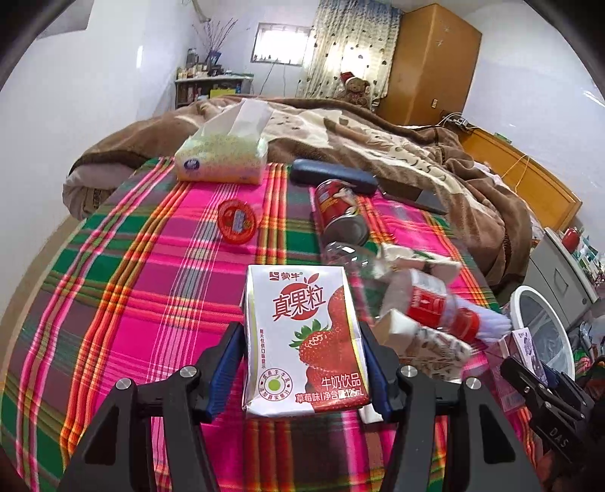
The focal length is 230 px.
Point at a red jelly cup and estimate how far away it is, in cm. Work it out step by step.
Position in the image: (236, 221)
Edge pixels: (230, 199), (243, 244)
Size in the image = sqrt((243 - 230)**2 + (244 - 199)**2) = 47 px
Real size ~ 4.6 cm
Depth = focal length * real size / size in the image = 230 * 4.6 / 47 = 22.5 cm
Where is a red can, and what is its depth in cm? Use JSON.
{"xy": [337, 212], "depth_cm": 22.5}
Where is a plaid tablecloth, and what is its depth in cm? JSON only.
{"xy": [151, 288], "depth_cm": 17.4}
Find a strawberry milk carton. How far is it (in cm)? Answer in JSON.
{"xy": [303, 333], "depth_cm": 9.4}
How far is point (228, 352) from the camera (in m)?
0.086
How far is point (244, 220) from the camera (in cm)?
21.9
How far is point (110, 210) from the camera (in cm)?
23.5
